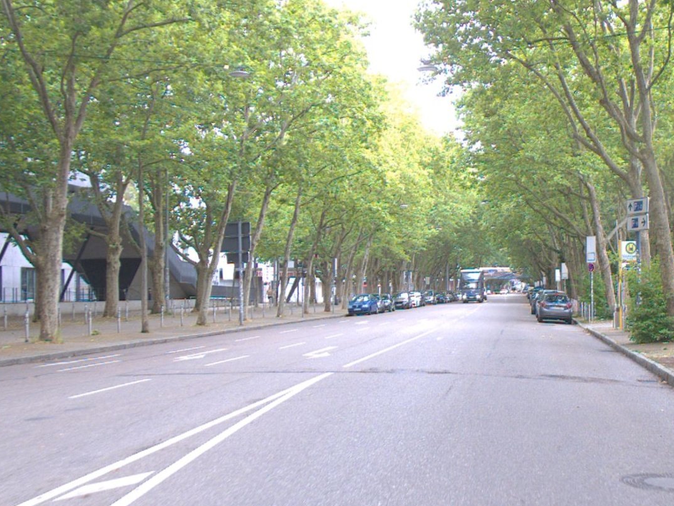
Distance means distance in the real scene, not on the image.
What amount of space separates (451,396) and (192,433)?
4.61 m

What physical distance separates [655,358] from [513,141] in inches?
1137

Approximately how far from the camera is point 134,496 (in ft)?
24.3

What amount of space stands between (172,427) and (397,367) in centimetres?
849

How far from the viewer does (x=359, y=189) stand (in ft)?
223

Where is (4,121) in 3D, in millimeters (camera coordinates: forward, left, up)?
(42241, 13280, 5014)

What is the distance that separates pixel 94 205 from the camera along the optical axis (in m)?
62.2

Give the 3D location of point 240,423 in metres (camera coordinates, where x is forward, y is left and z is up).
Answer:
(11.22, 1.05, -1.78)

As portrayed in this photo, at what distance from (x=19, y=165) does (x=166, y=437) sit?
32223mm

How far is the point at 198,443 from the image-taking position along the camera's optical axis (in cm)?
987

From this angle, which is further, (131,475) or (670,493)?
(131,475)

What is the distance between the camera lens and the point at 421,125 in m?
79.1

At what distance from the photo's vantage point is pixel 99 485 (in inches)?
310

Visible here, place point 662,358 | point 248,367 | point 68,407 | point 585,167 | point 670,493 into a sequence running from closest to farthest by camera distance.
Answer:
point 670,493
point 68,407
point 248,367
point 662,358
point 585,167

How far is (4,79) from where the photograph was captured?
38.2 m

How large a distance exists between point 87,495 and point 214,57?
25807 millimetres

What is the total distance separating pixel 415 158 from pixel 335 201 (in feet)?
39.8

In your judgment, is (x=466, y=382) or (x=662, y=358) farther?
(x=662, y=358)

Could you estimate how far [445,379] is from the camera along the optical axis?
16497 mm

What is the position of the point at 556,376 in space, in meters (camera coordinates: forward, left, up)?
(17.93, -3.92, -2.11)

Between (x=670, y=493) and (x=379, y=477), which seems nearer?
(x=670, y=493)

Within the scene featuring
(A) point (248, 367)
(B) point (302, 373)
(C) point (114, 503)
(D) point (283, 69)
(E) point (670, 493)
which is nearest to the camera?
(C) point (114, 503)

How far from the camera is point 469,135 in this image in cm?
5074
